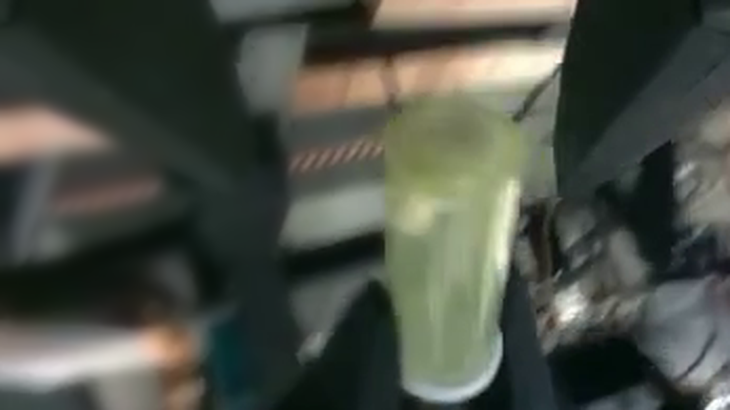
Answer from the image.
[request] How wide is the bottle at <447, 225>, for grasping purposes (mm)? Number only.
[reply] 23
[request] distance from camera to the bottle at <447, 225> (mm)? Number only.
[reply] 116
